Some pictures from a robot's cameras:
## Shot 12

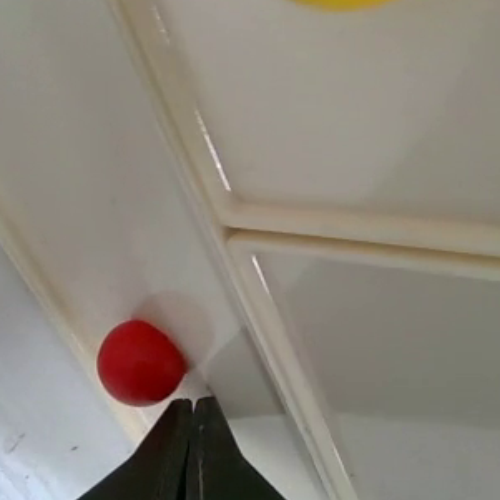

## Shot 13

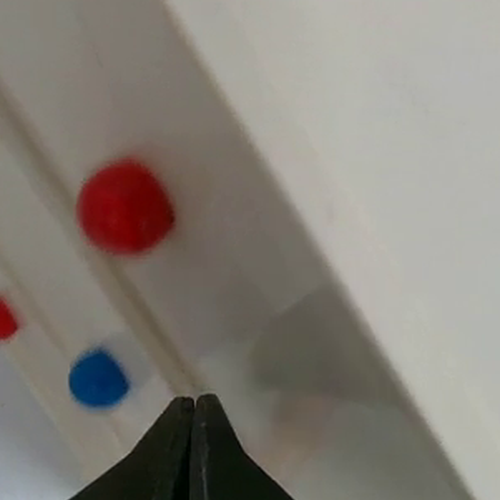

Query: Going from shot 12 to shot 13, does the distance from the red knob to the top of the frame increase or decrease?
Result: decrease
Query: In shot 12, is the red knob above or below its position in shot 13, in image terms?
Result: below
